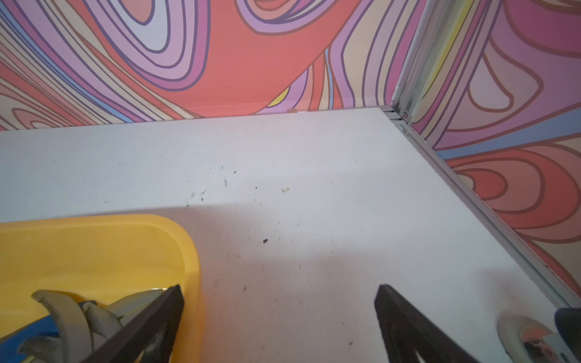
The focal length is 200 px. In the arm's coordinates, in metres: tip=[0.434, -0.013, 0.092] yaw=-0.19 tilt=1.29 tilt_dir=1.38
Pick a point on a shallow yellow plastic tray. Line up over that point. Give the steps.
Shallow yellow plastic tray: pixel (103, 257)
Spot straight below the gripper: (282, 341)
Offset right in the image ≈ -0.135 m
Offset up in the image ≈ 0.040 m
Image right, in the arm's axes = (cos(yaw), sin(yaw)) = (cos(-0.19), sin(-0.19)) = (0.982, -0.189)
Image up, in the arm's axes = (-sin(yaw), cos(yaw)) = (0.189, 0.982)
Move = offset right × image right + offset up × image up = -0.135 × (0.982, -0.189) + 0.040 × (0.189, 0.982) = (-0.125, 0.065) m
Target = tip + move = (0.434, -0.013) + (-0.125, 0.065) = (0.309, 0.052) m
Distance to move = √((-0.125)² + 0.065²) = 0.141 m
Lined up to begin with (within 0.02 m)? 0.141 ≥ 0.02, so no
